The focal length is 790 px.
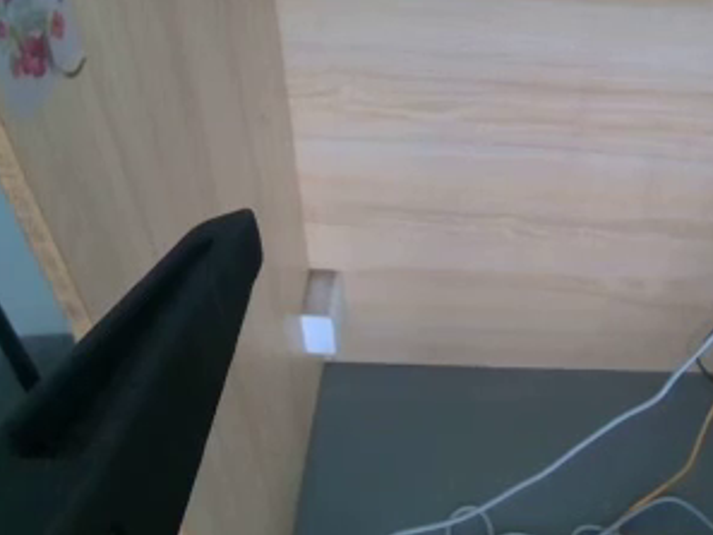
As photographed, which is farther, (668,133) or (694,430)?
(694,430)

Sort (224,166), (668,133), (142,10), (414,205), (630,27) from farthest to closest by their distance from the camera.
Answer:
1. (414,205)
2. (668,133)
3. (630,27)
4. (224,166)
5. (142,10)

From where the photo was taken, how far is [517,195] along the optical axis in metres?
0.986

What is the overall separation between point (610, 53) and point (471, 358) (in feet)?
1.823

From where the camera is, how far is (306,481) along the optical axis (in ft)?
3.775

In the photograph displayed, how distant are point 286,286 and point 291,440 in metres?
0.223

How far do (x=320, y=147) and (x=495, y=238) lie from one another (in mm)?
258

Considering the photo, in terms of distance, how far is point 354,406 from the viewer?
1216mm

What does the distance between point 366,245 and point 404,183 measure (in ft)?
0.390

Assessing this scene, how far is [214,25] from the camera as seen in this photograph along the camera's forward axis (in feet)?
2.167

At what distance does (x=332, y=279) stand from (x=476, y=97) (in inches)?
13.06

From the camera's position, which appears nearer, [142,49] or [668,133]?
[142,49]

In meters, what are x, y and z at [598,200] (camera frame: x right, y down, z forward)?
(0.309, -0.082, 0.981)

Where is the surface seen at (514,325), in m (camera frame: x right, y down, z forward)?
(0.237, 0.090, 1.166)

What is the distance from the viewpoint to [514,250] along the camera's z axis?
3.465 ft

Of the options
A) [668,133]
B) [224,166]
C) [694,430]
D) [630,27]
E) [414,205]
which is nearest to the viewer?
[224,166]

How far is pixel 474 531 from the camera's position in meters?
1.088

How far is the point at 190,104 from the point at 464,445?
71.7cm

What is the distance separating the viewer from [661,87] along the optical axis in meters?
0.855

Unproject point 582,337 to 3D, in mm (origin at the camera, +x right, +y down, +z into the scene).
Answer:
(343, 111, 1173)

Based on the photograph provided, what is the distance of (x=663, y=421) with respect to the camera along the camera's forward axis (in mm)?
1154

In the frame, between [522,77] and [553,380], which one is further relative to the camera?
[553,380]

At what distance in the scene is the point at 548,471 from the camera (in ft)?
3.693
